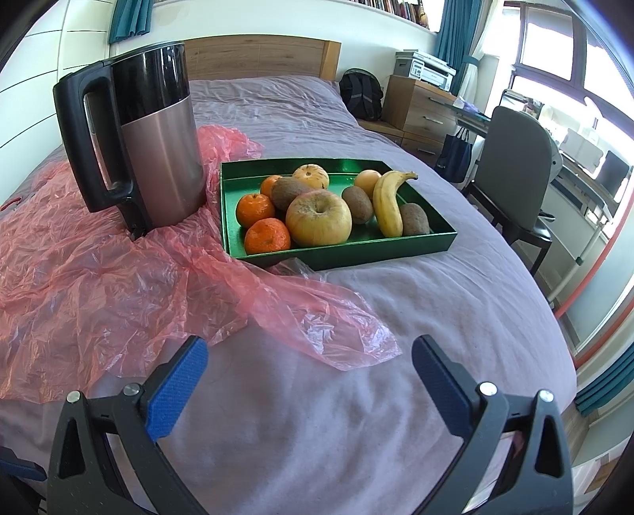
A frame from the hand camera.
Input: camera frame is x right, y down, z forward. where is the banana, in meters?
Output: (0.098, -0.089, 0.299)
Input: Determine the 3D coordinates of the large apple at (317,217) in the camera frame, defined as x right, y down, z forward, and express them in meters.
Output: (0.008, -0.045, 0.226)
